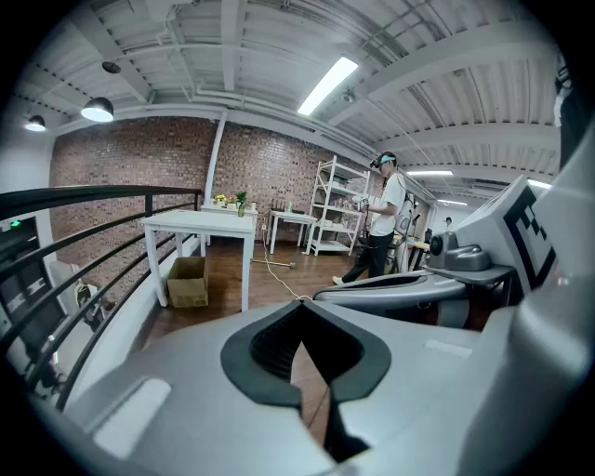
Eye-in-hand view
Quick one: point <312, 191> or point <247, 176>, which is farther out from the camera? point <312, 191>
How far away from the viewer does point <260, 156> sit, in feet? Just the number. 6.6
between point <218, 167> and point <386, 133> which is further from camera point <386, 133>
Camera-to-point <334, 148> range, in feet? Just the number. 7.7
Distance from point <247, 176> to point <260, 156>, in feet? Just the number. 1.2
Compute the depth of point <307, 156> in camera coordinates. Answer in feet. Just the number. 7.4
